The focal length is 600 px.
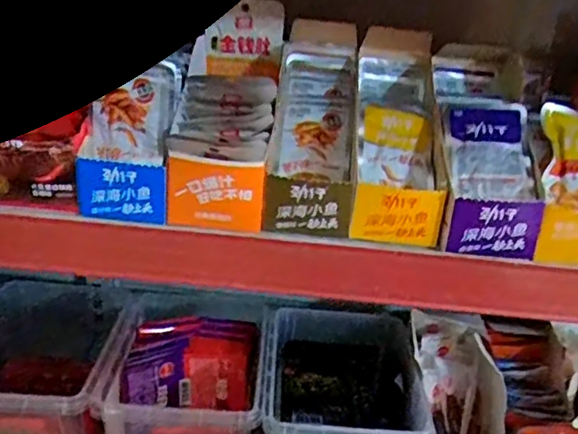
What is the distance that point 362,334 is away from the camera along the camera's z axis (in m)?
0.725

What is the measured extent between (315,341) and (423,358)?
131mm

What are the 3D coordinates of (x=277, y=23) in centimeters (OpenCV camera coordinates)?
(-1.1, -18.7, 57.8)

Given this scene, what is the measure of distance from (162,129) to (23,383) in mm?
352

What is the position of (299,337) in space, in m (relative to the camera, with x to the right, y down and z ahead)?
(0.012, 0.147, 0.729)

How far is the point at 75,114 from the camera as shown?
1.560 ft

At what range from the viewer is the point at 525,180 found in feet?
1.591

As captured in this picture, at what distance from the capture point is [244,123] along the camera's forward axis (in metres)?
0.489

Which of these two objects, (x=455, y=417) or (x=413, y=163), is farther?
(x=455, y=417)

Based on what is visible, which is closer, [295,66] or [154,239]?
[154,239]

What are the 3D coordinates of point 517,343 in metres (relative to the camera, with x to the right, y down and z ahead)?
(0.254, 0.141, 0.666)

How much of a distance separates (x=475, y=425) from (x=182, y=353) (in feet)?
1.084

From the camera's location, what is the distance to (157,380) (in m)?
0.659

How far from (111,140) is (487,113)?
0.320 m

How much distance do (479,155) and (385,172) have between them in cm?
7.9

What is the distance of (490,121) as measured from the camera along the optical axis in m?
0.518

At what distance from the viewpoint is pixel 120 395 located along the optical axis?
619 millimetres

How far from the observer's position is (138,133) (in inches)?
18.39

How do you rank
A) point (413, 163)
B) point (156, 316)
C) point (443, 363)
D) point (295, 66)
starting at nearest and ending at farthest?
point (413, 163) < point (295, 66) < point (443, 363) < point (156, 316)

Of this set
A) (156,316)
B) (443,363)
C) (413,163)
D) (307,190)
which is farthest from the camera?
(156,316)

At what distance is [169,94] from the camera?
47.0cm

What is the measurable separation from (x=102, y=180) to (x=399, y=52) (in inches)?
12.56

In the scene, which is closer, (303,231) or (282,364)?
(303,231)
